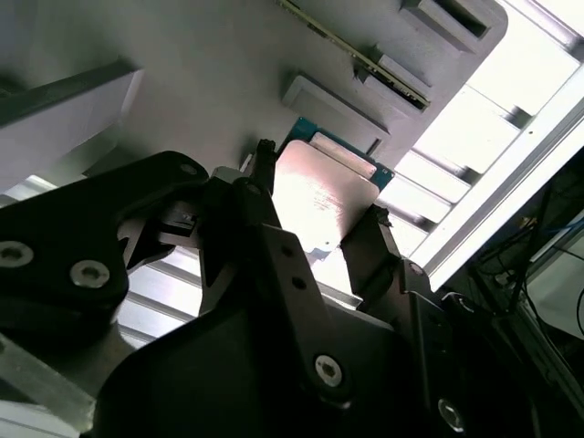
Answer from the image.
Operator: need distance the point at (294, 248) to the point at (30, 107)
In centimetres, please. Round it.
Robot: About 10 centimetres.
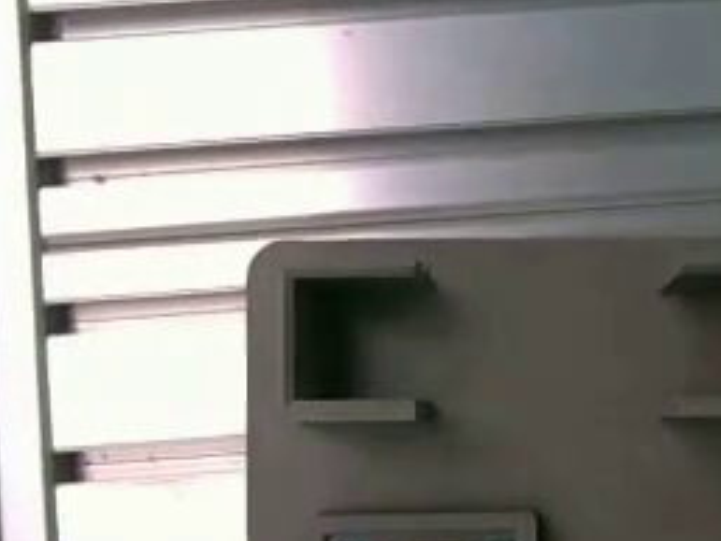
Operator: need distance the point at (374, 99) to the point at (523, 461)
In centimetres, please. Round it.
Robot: About 11 centimetres.
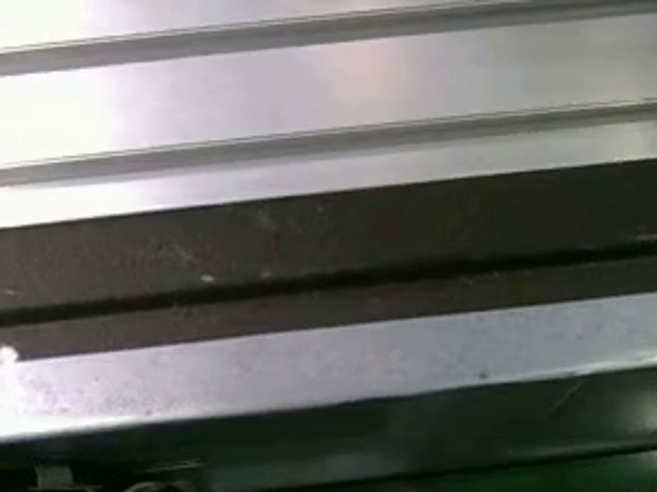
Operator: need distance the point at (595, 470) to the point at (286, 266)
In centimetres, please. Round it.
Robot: About 16 centimetres.
